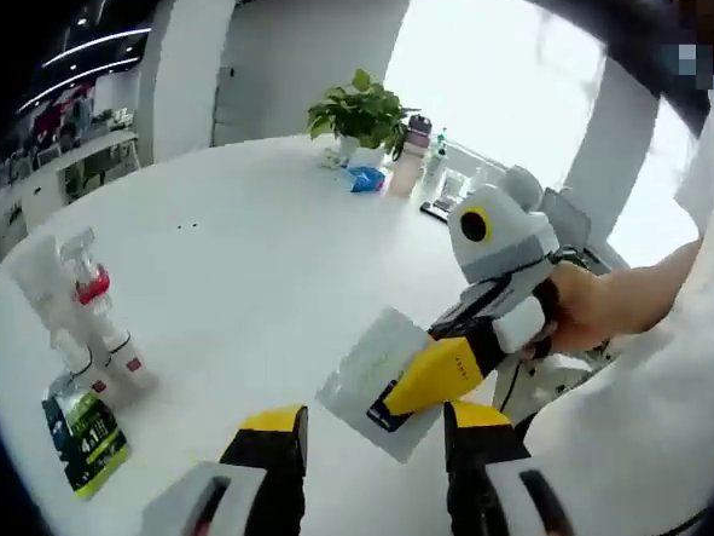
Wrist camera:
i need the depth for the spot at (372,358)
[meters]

0.119 meters

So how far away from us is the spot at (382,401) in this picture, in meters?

0.110 meters

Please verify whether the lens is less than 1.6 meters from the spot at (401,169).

Yep

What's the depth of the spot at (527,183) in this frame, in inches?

5.8 inches

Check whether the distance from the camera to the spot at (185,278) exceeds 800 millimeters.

Nope

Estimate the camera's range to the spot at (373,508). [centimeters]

15.4 centimeters

